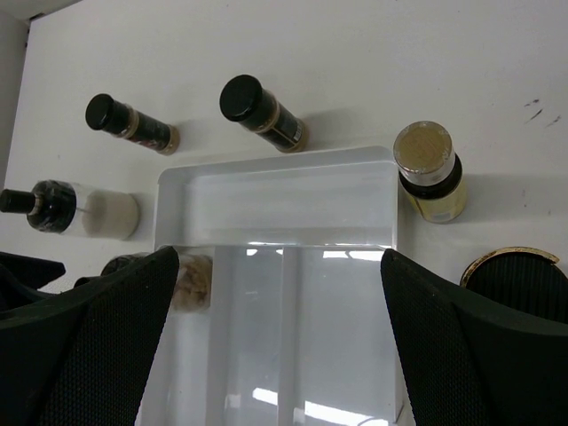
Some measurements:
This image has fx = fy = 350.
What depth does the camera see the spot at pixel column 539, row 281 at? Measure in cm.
Around 25.1 centimeters.

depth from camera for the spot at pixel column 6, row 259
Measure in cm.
I'd say 26.9 centimeters.

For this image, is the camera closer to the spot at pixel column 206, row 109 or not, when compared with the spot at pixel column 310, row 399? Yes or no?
No.

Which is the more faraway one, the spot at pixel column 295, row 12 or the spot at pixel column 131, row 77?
The spot at pixel column 131, row 77.

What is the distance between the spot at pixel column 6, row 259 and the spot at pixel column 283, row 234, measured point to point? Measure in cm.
23.5 centimeters or so.

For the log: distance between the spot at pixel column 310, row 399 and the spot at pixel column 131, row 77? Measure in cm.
Just about 49.2 centimeters.

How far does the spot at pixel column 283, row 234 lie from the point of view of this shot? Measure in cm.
I'd estimate 36.4 centimeters.

